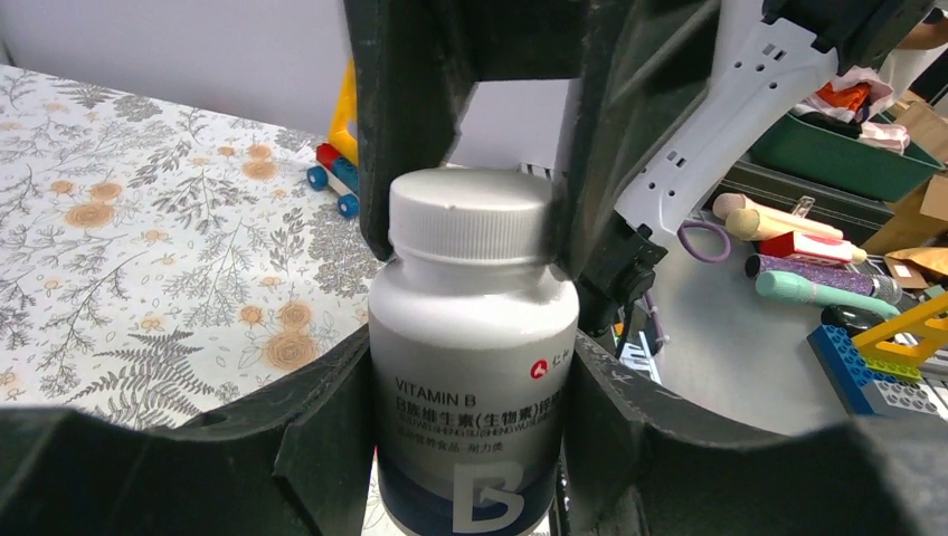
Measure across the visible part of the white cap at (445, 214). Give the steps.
Actual size ≈ 3.2 cm
Edges: (389, 211), (548, 220)
Size in pixels = sqrt((548 - 389)^2 + (220 - 211)^2) = 159 px
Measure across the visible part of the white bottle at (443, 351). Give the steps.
Actual size ≈ 4.6 cm
Edges: (370, 351), (574, 351)
Size in pixels = 574 - 370 = 204 px
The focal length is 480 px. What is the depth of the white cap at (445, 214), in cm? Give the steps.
Distance = focal length * actual size / size in pixels = 480 * 3.2 / 159 = 9.7 cm
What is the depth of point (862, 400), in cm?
54.7
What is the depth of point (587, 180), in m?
0.09
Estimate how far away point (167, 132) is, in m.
0.61
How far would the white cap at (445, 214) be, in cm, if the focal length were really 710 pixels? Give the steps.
Distance = focal length * actual size / size in pixels = 710 * 3.2 / 159 = 14.3 cm
